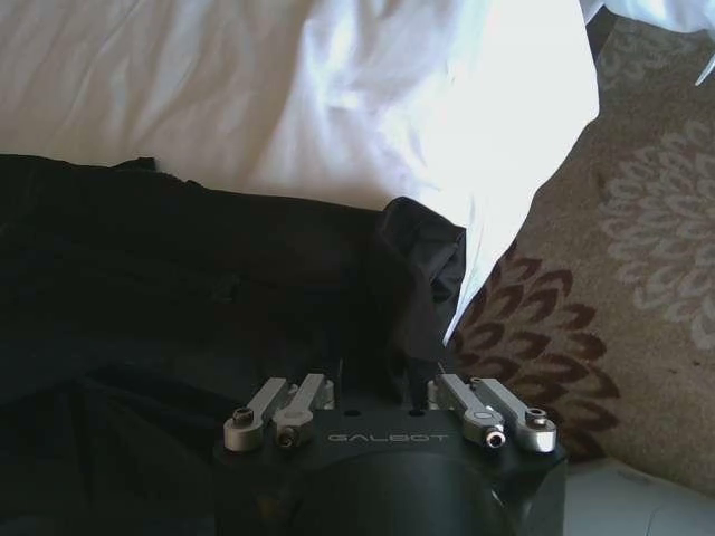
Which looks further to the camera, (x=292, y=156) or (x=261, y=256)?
(x=292, y=156)

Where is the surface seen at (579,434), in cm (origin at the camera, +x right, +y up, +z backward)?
(40.4, -29.2, -77.4)

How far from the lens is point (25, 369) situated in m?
0.254

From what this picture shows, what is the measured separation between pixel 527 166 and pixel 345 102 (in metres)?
0.178

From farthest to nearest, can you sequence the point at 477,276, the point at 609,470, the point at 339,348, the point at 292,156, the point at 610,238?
the point at 610,238
the point at 609,470
the point at 477,276
the point at 292,156
the point at 339,348

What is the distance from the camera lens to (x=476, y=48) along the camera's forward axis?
1.034 ft

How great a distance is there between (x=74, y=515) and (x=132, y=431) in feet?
0.161

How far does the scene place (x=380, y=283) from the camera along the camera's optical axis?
22.8cm

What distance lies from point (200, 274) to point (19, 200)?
14.8 cm

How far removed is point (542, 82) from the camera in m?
0.361

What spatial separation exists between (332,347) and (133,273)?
125 millimetres

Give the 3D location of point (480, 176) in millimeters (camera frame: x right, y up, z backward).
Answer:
(98, 72, -333)

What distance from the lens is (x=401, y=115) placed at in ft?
1.034

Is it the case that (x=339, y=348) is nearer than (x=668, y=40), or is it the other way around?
(x=339, y=348)

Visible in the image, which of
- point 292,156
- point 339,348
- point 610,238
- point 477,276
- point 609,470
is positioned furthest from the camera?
point 610,238

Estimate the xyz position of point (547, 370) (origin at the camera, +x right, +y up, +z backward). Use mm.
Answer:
(368, -187, -820)

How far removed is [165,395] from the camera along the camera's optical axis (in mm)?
267

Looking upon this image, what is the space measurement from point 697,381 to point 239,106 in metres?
0.853

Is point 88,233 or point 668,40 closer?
point 88,233

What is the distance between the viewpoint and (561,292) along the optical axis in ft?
2.814

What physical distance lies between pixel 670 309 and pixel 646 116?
0.424 m

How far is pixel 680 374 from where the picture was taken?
75.5 cm

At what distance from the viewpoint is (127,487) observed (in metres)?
0.243
